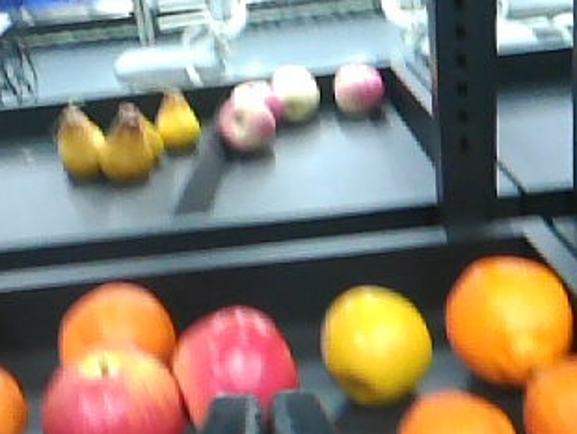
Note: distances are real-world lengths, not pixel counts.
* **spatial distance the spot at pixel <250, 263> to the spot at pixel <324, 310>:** 8 centimeters
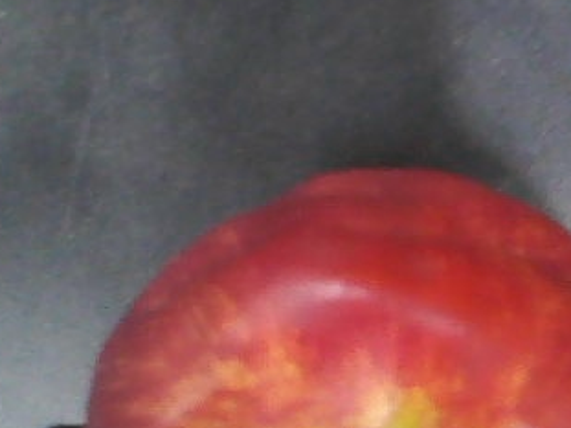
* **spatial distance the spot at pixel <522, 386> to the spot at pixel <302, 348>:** 2 centimeters
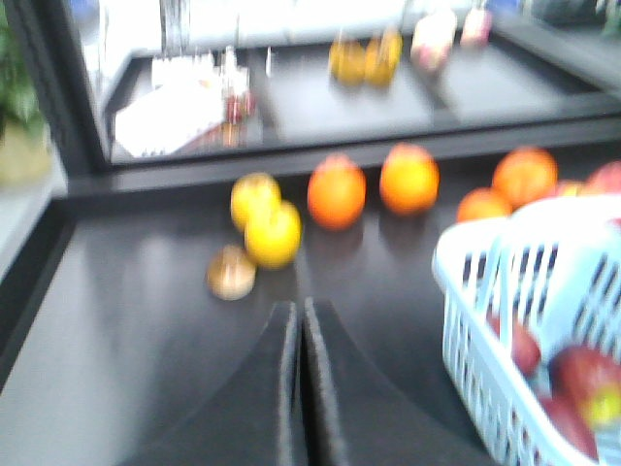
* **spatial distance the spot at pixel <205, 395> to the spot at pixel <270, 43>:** 115 centimeters
